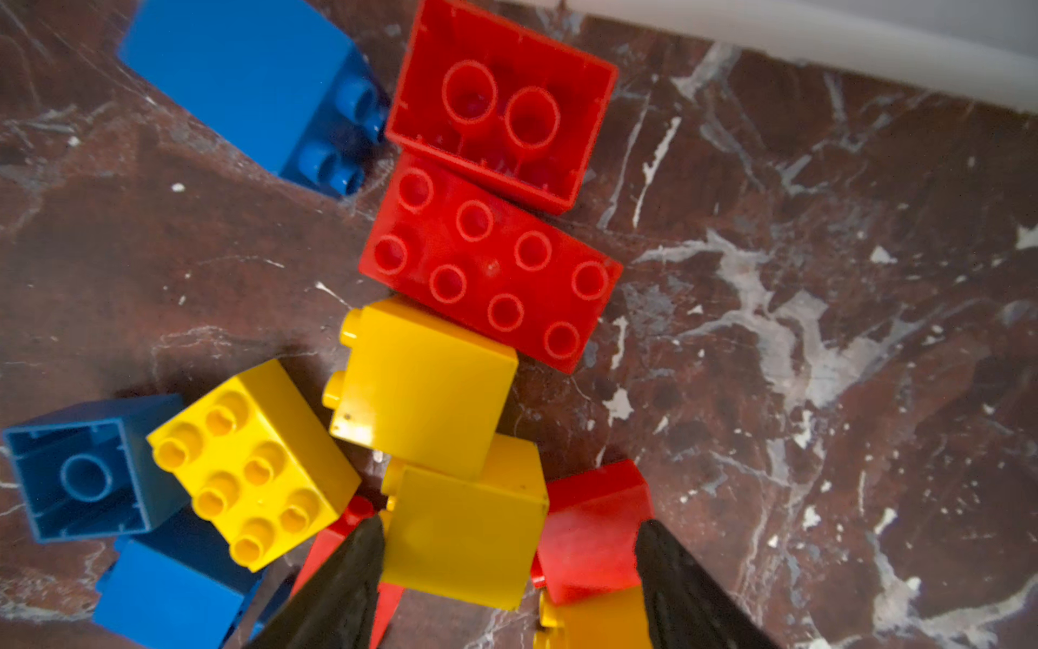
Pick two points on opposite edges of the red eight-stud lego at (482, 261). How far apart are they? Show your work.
Actual size ~ 6.3 cm
Edge pixels: (381, 207), (596, 324)
Size in pixels = sqrt((596 - 381)**2 + (324 - 207)**2) = 245 px
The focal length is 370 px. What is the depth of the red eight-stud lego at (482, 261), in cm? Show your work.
Distance from the camera = focal length * actual size / size in pixels = 370 * 6.3 / 245 = 9.5 cm
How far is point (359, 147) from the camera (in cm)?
10.0
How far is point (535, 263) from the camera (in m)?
0.094
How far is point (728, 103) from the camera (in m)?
0.109
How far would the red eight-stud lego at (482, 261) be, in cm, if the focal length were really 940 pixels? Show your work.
Distance from the camera = focal length * actual size / size in pixels = 940 * 6.3 / 245 = 24.2 cm
